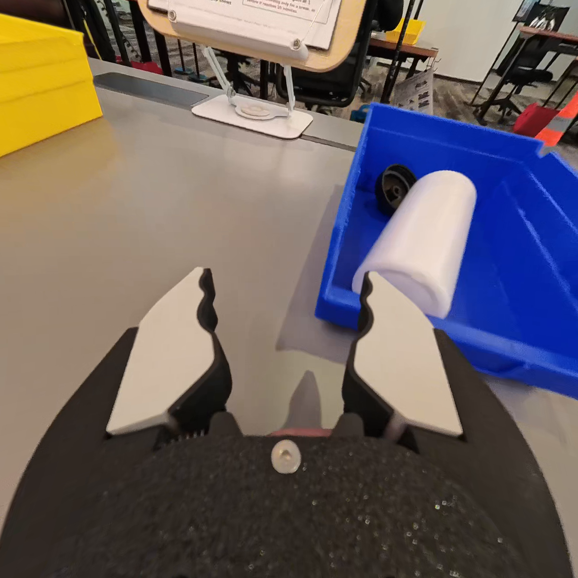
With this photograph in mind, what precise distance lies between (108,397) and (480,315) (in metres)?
0.296

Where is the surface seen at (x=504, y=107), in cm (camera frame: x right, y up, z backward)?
(302.6, 254.5, -339.7)

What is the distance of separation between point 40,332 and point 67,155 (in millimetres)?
292

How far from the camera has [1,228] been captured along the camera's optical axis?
0.238m

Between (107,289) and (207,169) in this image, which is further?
(207,169)

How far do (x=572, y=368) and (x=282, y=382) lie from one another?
0.619 feet

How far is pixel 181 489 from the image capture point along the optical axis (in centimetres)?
4.4

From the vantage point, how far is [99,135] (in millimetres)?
381

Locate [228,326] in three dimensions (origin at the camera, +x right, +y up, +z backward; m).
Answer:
(-0.050, -0.032, -0.202)

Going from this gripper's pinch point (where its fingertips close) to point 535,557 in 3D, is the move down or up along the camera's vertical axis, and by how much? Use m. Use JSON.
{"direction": "down", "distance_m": 0.056}

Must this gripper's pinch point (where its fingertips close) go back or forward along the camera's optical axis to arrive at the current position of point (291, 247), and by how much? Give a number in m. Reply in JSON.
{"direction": "forward", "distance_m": 0.130}

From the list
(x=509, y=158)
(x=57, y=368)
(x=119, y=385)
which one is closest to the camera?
(x=119, y=385)

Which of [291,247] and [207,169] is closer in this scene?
[291,247]

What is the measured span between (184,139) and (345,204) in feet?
1.254

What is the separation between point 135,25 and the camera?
6.980ft

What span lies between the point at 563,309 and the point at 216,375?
283 millimetres

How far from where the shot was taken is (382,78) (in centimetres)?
418.7

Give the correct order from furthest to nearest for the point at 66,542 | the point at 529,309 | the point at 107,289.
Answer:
1. the point at 529,309
2. the point at 107,289
3. the point at 66,542

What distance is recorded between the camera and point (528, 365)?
0.155 metres

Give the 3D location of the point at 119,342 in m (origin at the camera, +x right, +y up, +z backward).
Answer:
(-0.055, -0.017, -0.079)

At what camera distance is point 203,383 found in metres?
0.067

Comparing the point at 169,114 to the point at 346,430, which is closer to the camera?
the point at 346,430

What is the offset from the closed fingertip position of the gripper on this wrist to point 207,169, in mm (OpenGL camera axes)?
(-120, 165, -214)

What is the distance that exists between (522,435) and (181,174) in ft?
1.312

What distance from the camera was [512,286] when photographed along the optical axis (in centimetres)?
25.7

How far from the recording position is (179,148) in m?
0.388

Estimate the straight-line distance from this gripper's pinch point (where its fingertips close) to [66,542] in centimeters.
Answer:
12.1
